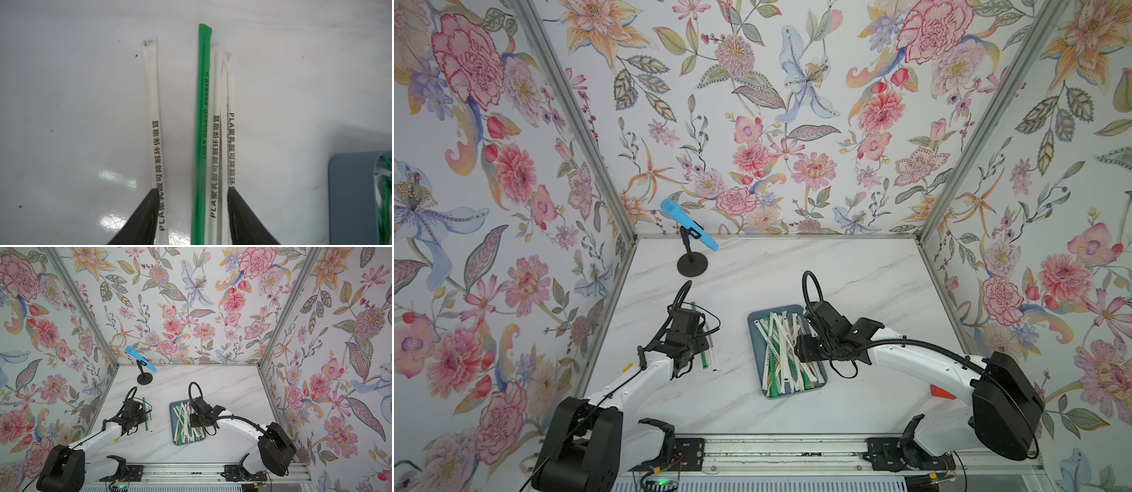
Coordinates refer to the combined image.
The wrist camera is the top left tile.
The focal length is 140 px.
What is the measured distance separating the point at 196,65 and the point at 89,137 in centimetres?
12.1

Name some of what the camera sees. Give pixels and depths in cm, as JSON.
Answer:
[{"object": "loose straws", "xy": [202, 127], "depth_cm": 13.9}]

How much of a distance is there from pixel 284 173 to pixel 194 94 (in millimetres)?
130

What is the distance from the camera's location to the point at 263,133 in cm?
15.5

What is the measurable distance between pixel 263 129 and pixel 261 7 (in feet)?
0.489

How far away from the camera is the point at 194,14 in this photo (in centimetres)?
15.7

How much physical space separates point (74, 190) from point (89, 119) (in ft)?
0.185

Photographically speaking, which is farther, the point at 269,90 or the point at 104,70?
the point at 269,90

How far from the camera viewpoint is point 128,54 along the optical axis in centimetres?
13.6

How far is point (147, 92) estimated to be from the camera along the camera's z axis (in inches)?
5.32

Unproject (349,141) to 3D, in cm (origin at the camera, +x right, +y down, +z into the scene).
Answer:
(20.3, 2.7, 17.8)

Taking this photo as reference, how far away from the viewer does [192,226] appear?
0.127 meters

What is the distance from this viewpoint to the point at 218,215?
132mm

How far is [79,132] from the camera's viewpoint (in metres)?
0.120

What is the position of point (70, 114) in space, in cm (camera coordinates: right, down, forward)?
(-10.9, -0.5, 12.0)

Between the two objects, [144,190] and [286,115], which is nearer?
[144,190]

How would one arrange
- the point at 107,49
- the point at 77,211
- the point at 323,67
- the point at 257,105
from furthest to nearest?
the point at 323,67
the point at 257,105
the point at 107,49
the point at 77,211

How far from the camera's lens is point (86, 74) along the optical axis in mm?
127
